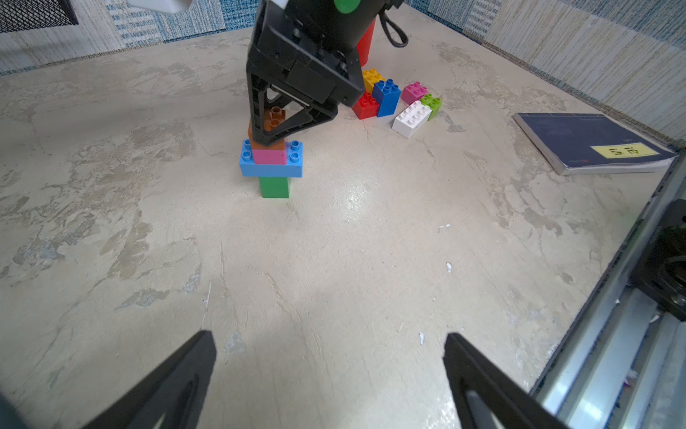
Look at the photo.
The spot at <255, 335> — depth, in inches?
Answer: 8.2 inches
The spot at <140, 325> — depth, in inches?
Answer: 8.0 inches
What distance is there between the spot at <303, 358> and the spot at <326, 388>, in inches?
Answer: 1.1 inches
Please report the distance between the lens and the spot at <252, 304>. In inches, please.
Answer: 8.7 inches
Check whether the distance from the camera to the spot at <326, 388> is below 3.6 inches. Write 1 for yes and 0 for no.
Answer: 0
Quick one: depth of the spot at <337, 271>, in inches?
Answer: 9.6 inches
